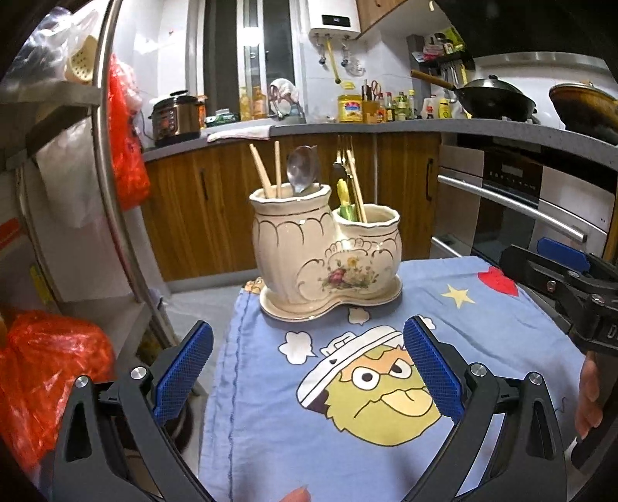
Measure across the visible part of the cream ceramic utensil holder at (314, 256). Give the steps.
Physical size ≈ 16.2 cm
Edge pixels: (254, 251), (400, 240)
Size in pixels = √((400 − 254)² + (251 − 240)²) = 146 px
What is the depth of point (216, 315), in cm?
105.0
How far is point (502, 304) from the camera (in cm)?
25.7
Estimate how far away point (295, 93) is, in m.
1.194
